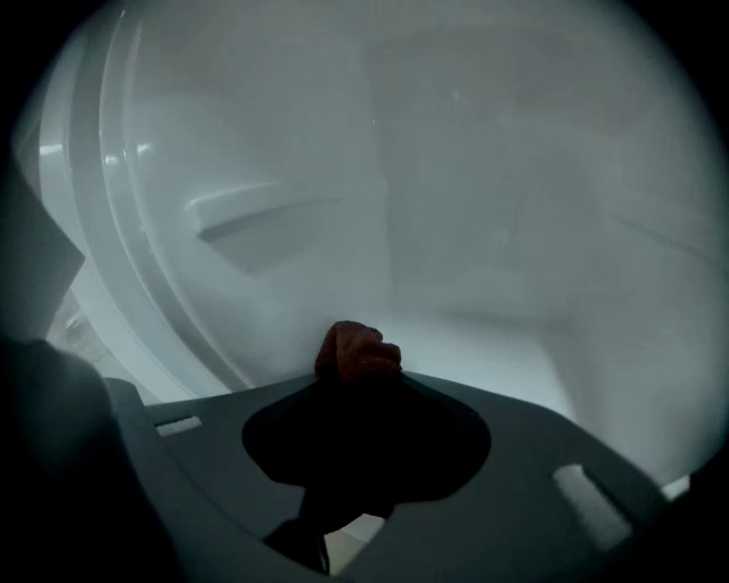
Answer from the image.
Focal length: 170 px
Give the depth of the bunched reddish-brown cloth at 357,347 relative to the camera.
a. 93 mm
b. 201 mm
a.
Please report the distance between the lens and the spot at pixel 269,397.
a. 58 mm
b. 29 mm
a.
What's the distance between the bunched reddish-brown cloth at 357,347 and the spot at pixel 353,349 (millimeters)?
2 mm
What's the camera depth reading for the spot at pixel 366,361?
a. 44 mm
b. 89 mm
b.
